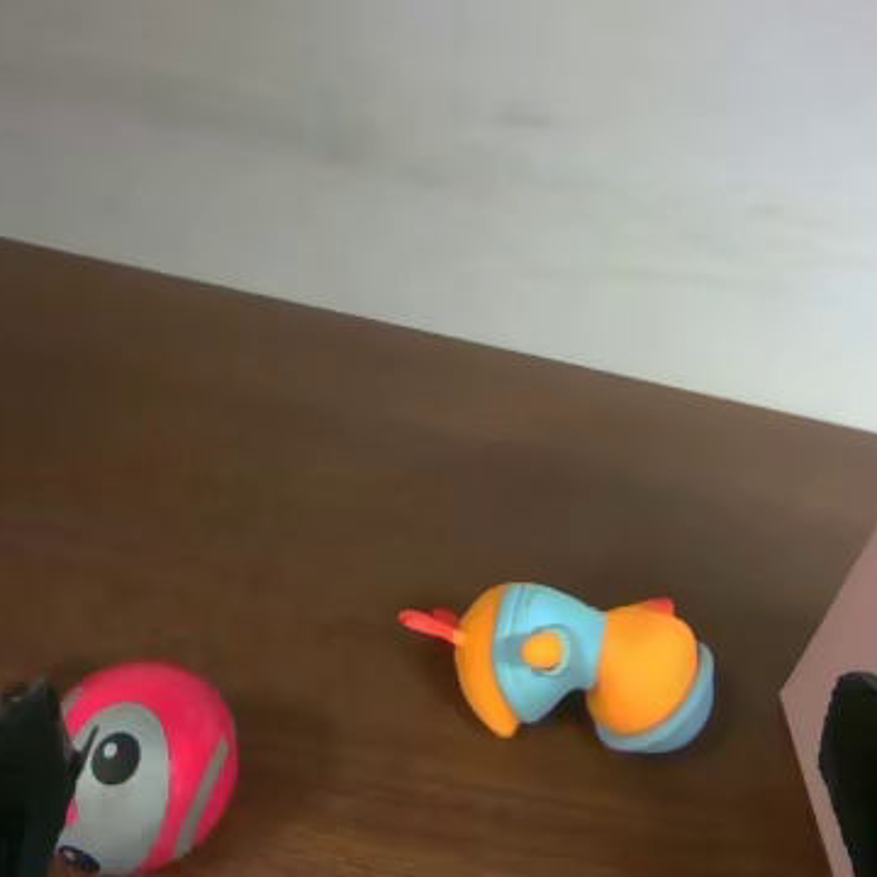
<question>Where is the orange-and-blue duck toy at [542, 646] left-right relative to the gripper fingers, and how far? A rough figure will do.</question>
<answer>Right: 0.03 meters.</answer>
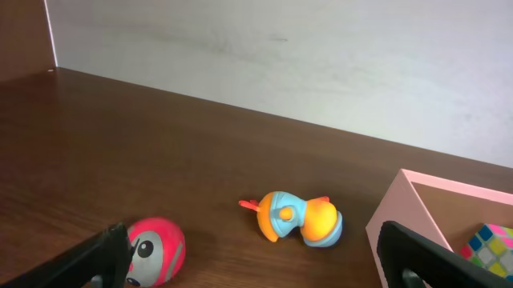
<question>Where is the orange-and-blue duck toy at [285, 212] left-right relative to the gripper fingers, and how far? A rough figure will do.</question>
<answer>Right: 0.03 meters.</answer>
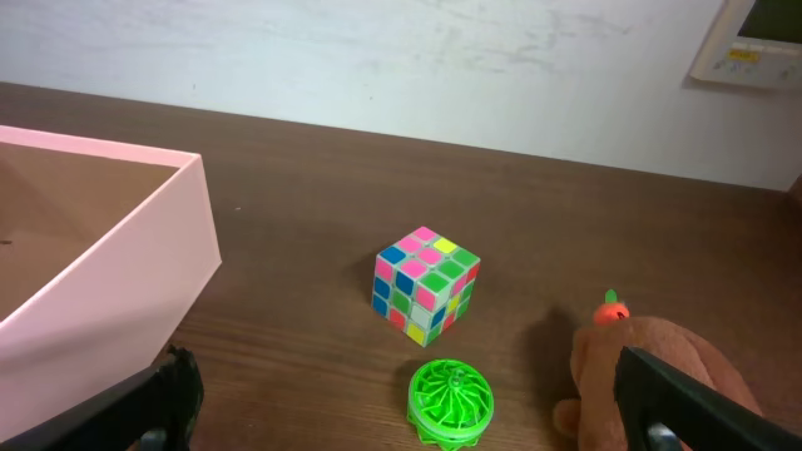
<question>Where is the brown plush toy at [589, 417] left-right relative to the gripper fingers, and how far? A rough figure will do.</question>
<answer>Right: 0.11 meters.</answer>
